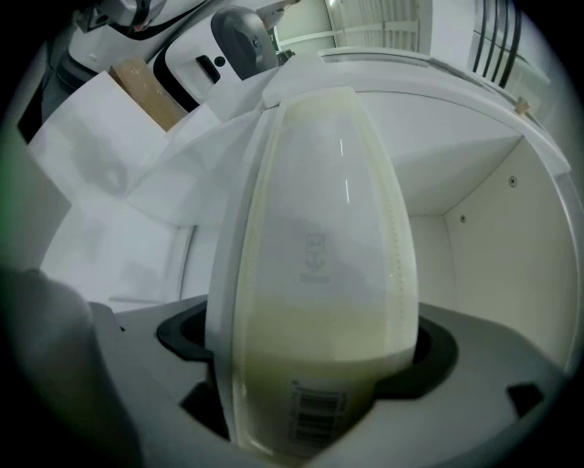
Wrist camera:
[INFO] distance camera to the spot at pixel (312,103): 11.7 centimetres
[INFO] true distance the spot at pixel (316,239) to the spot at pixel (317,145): 7.8 centimetres
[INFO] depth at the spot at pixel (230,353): 5.7 centimetres
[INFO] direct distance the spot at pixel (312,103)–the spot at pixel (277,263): 16.3 centimetres
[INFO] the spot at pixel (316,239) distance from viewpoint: 7.8 centimetres
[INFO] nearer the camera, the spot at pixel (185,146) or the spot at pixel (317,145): the spot at pixel (317,145)
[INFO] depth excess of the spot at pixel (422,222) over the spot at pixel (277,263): 14.5 centimetres
